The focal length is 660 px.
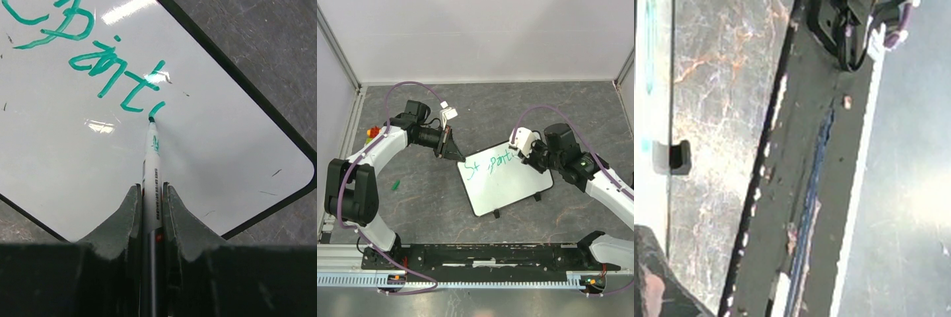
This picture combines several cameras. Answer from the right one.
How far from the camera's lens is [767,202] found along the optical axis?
457 mm

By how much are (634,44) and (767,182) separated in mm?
327

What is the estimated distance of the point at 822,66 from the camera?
530mm

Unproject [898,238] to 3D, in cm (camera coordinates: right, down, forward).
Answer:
(8.8, 7.1, 62.2)

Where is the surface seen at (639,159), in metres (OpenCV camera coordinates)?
(-0.033, 0.000, 0.139)

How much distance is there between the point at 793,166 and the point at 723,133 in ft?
0.266

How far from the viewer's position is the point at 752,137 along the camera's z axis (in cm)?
45.0

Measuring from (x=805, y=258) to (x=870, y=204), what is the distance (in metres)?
0.112

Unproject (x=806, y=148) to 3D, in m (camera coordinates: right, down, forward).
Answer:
(0.008, -0.007, 0.504)

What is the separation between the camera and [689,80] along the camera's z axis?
1.309 ft

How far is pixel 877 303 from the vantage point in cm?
57.7

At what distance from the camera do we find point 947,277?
0.709 metres

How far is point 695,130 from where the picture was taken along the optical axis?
0.400m

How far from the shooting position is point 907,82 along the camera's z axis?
0.667m

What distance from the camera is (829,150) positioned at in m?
0.531

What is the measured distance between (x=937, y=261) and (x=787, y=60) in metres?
0.299

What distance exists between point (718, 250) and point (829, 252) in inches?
5.18
